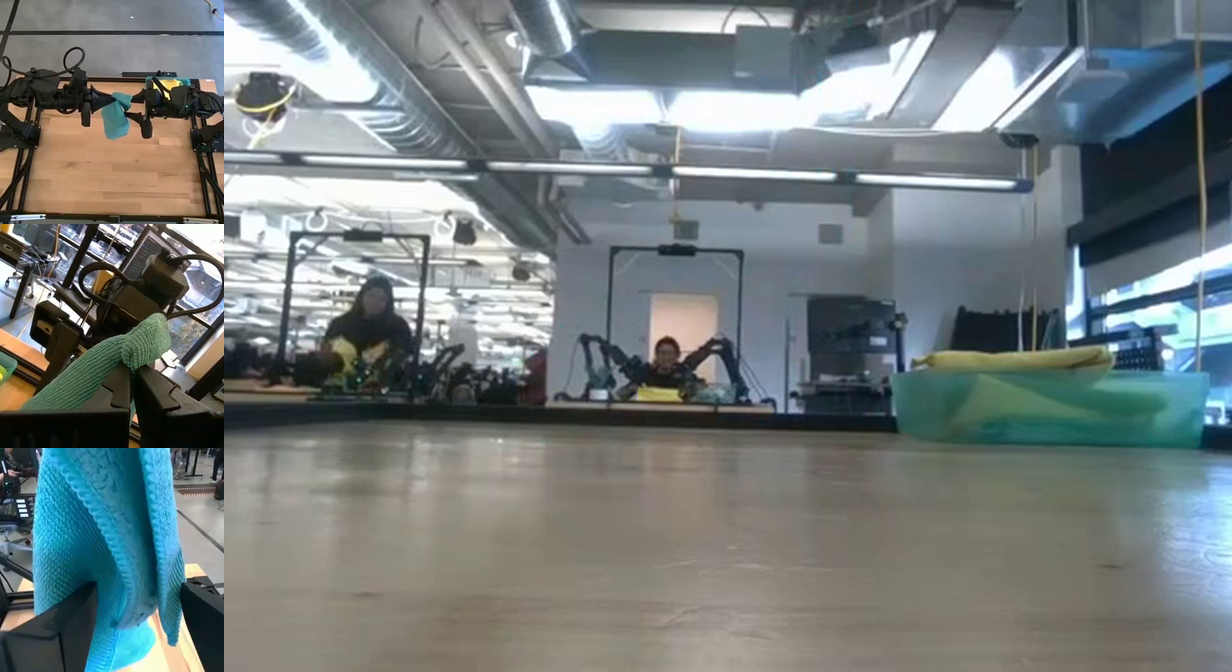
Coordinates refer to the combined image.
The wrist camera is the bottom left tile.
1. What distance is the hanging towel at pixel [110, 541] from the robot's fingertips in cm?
3.9 cm
